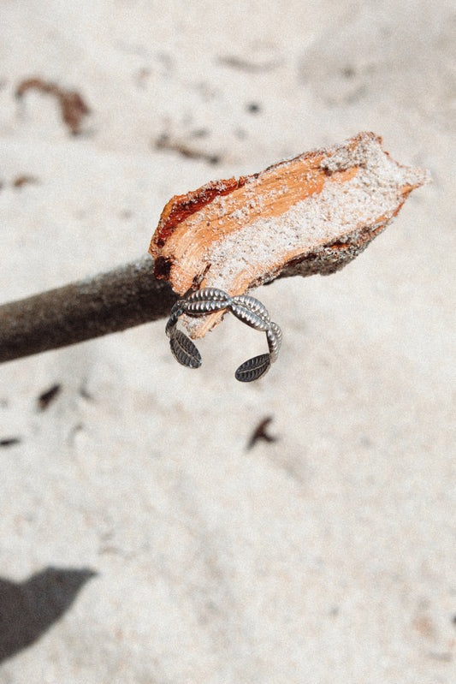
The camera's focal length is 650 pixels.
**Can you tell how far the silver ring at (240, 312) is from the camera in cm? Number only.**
10.9

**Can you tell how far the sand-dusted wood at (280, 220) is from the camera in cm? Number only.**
11.5

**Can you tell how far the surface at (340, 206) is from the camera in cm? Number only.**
11.5

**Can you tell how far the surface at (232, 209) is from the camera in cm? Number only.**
11.5

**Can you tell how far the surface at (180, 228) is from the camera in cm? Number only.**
11.4

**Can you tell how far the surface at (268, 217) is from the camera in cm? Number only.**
11.5

